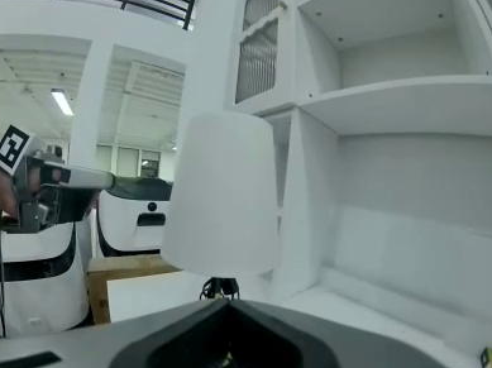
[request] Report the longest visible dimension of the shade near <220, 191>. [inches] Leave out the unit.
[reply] 6.8
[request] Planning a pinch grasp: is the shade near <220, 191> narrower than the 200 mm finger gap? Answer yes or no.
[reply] yes
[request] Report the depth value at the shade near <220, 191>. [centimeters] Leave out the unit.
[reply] 19.2
